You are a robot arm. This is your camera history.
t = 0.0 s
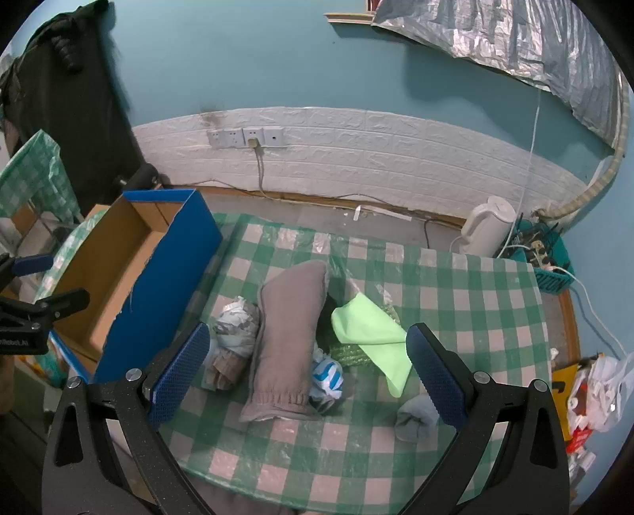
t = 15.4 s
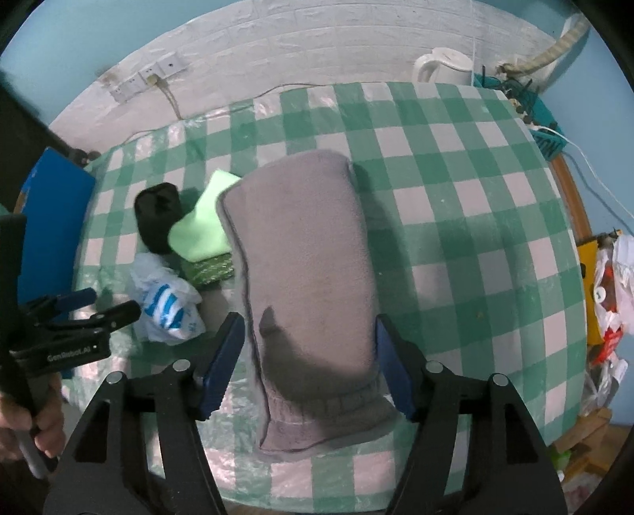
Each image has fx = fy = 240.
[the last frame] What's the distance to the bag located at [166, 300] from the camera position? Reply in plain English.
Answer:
I'd say 15.9cm.
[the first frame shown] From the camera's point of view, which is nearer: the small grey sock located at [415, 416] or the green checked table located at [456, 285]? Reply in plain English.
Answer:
The small grey sock is nearer the lens.
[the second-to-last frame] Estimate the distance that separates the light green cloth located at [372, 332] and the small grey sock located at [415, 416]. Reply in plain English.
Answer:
Straight line: 12.4cm.
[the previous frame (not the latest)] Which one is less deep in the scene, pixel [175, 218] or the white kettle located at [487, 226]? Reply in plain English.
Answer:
Pixel [175, 218] is the nearer one.
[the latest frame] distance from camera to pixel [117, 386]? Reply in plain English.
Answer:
5.5cm, roughly.
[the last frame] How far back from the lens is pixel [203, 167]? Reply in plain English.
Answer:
Maybe 23.5cm.
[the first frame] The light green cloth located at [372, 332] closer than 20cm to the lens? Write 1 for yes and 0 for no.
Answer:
0
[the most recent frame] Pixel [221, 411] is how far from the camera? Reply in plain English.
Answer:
It's 16.3cm away.
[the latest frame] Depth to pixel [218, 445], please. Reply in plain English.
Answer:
14.9cm from the camera.
